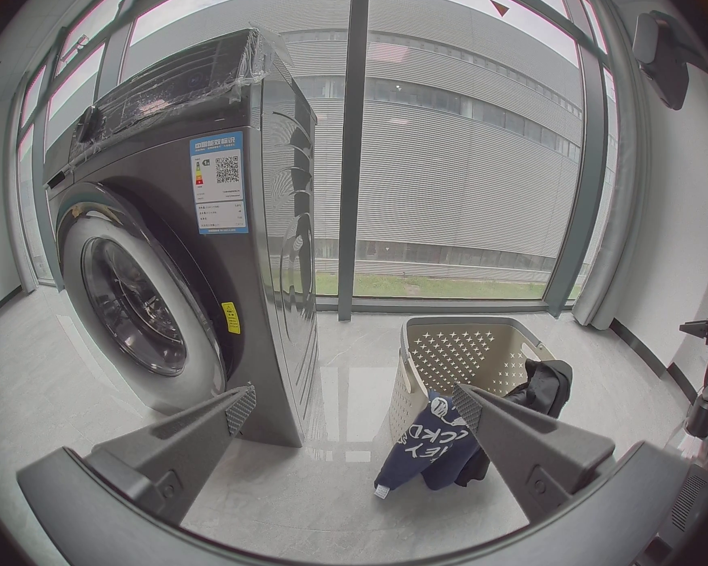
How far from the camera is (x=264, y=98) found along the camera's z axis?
0.176 m

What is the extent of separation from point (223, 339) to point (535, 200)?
1537 mm

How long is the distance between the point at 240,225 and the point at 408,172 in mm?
909

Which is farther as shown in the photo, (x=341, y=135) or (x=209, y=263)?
(x=341, y=135)

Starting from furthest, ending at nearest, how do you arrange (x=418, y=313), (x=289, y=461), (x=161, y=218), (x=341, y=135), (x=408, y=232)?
(x=418, y=313), (x=408, y=232), (x=341, y=135), (x=289, y=461), (x=161, y=218)

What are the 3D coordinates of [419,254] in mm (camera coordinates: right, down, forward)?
(349, -153, 1091)

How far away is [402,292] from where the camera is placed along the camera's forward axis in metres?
1.194

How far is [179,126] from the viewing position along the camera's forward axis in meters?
0.152

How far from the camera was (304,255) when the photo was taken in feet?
1.568

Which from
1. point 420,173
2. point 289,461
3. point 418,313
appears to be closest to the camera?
point 289,461

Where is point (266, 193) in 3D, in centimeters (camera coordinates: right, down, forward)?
(-10.6, -10.9, 23.2)

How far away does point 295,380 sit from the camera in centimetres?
42.3

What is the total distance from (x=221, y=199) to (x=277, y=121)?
0.440ft

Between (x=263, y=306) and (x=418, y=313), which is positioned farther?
(x=418, y=313)

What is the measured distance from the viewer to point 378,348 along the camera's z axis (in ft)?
2.969

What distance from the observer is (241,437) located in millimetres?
478

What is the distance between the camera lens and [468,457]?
1.010ft

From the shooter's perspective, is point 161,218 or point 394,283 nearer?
point 161,218

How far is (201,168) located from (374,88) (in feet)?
3.109

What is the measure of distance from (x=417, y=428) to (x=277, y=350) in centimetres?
27.1

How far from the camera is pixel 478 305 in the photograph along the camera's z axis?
117.4cm

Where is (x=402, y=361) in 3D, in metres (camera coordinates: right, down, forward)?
(0.109, 0.177, 0.456)

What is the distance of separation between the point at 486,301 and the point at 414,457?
1166 millimetres
